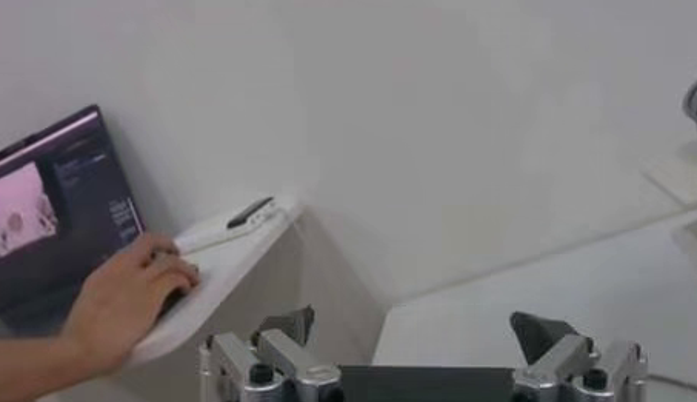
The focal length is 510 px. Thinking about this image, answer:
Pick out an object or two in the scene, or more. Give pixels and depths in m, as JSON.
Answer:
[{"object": "laptop", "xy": [46, 210], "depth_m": 0.831}]

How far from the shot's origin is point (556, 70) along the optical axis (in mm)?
609

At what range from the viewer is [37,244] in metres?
0.849

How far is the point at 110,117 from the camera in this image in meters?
0.790

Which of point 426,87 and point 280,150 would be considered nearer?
point 426,87

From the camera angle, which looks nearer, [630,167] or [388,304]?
[630,167]

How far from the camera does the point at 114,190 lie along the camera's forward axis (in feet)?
2.599

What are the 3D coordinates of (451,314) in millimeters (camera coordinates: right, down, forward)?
(138, 151, 666)

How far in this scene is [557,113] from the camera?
62.6 centimetres

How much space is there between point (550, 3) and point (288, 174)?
0.418 m

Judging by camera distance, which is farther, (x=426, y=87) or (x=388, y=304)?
(x=388, y=304)

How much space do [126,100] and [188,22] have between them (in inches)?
6.26

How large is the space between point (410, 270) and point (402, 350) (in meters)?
0.139

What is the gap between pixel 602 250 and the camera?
25.02 inches

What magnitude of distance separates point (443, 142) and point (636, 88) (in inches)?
9.79

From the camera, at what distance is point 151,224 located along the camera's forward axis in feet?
2.754

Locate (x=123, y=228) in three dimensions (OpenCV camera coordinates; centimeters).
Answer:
(-33.9, 4.2, 80.0)

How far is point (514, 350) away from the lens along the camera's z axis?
1.784 ft
